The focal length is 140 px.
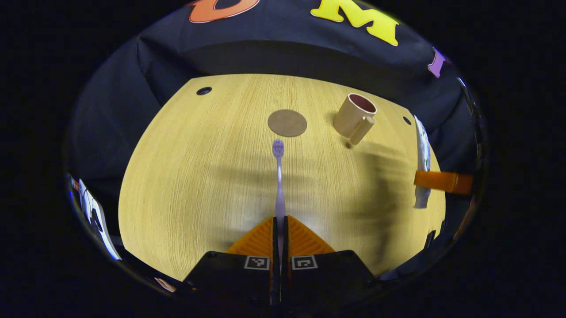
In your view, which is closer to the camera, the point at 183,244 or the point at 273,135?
the point at 183,244

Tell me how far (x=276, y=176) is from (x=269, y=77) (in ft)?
1.403

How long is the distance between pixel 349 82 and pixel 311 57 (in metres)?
0.207

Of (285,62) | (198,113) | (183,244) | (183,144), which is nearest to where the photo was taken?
(183,244)

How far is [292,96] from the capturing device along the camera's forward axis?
0.367 m

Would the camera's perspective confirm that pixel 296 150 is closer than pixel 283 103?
Yes

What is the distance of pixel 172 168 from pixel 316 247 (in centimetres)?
29.1

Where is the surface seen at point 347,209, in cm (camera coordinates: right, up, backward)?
(11.5, -9.9, -21.7)

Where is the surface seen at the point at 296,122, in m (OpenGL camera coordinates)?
(0.031, 0.100, -0.309)

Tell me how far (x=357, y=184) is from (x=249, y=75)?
530 millimetres

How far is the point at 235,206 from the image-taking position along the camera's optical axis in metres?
0.206

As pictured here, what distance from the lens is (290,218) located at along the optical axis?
0.460 ft

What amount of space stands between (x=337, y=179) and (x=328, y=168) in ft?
0.104

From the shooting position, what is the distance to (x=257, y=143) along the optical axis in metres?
0.270

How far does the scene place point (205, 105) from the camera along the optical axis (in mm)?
320

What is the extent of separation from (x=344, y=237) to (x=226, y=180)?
0.767 feet

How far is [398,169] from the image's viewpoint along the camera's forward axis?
27.7cm

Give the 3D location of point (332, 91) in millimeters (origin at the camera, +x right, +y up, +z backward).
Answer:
(175, 278, -419)

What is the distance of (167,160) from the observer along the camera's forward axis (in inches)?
8.96

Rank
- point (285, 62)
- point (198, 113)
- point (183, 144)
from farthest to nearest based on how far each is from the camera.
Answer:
1. point (285, 62)
2. point (198, 113)
3. point (183, 144)

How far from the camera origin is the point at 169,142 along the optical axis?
0.249 metres

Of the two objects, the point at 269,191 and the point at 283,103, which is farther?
the point at 283,103

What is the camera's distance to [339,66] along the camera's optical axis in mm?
400
